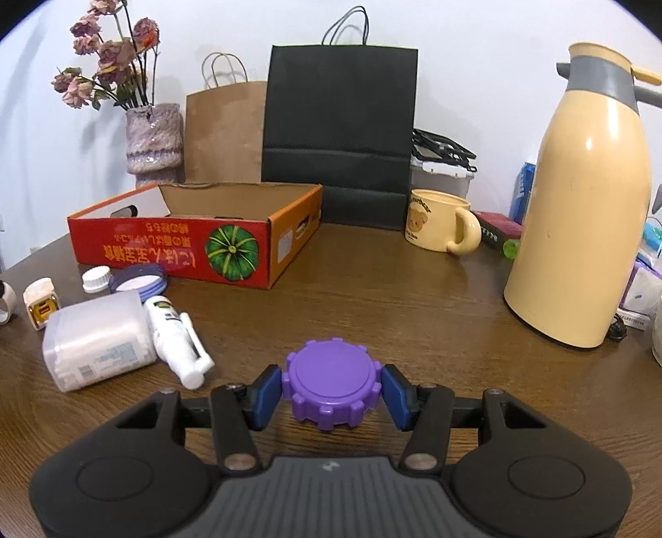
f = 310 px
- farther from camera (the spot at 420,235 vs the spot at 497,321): The spot at 420,235
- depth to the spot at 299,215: 13.9in
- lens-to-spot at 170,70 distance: 19.6in
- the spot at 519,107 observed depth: 17.8in
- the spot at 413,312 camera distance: 11.1in
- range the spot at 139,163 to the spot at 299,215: 16.8in
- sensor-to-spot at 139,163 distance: 19.6in
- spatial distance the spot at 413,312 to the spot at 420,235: 7.7in
